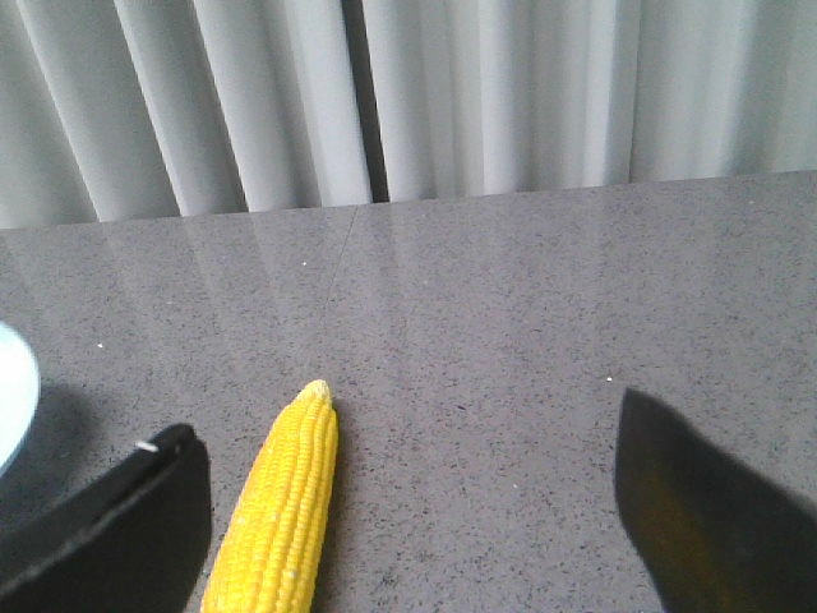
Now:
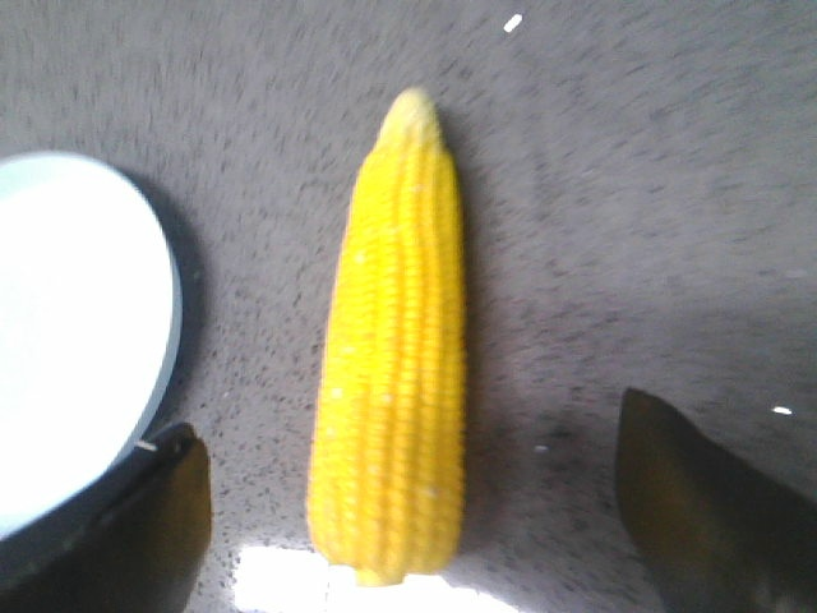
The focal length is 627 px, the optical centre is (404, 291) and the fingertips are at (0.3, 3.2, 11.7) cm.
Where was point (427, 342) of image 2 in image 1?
[305, 494]
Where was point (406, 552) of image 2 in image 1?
[270, 606]
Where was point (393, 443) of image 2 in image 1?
[273, 543]
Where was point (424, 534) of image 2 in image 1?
[283, 600]
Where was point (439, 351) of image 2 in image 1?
[312, 501]
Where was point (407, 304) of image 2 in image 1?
[297, 472]
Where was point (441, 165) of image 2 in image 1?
[329, 413]
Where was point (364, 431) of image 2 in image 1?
[255, 536]
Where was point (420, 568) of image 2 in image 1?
out of view
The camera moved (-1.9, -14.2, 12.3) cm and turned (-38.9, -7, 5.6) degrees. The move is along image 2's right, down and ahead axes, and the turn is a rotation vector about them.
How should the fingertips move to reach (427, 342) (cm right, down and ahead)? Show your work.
Match in image 1: (305, 494)
Lens distortion: small
Corrected for the turn = (305, 494) rotated by (38.9, 7, -5.6) degrees = (383, 56)
Shift in y = 56 - 342 = -286 px
Pixels from centre = 56 - 291 = -235 px
Depth = (focal length * move down - pixels from centre * move ahead) / shift = (627 * (-14.2) - (-235) * 12.3) / (-286) = (-8903.4 - (-2890.5)) / (-286) = -6012.9 / (-286) = 21.0 cm
Right of the camera = (x - centre x) * depth / focal length = (427 - 404) * 21.0 / 627 = 0.8 cm
Down from the camera = (y - centre y) * depth / focal length = (342 - 291) * 21.0 / 627 = 1.7 cm
Offset = (right, down, depth) - fingertips = (0.8, 1.7, 21.0) - (0.3, 3.2, 11.7) = (0.5, -1.5, 9.3) cm
Between the fingers? no
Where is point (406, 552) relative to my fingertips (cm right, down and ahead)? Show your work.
Match in image 1: (270, 606)
Lens distortion: small
Corrected for the turn = (270, 606) rotated by (38.9, 7, -5.6) degrees = (367, 161)
Shift in y = 161 - 552 = -391 px
Pixels from centre = 161 - 291 = -130 px
Depth = (focal length * move down - pixels from centre * move ahead) / shift = (627 * (-14.2) - (-130) * 12.3) / (-391) = (-8903.4 - (-1599)) / (-391) = -7304.4 / (-391) = 18.7 cm
Right of the camera = (x - centre x) * depth / focal length = (406 - 404) * 18.7 / 627 = 0.1 cm
Down from the camera = (y - centre y) * depth / focal length = (552 - 291) * 18.7 / 627 = 7.8 cm
Offset = (right, down, depth) - fingertips = (0.1, 7.8, 18.7) - (0.3, 3.2, 11.7) = (-0.2, 4.6, 7.0) cm
Between the fingers? no
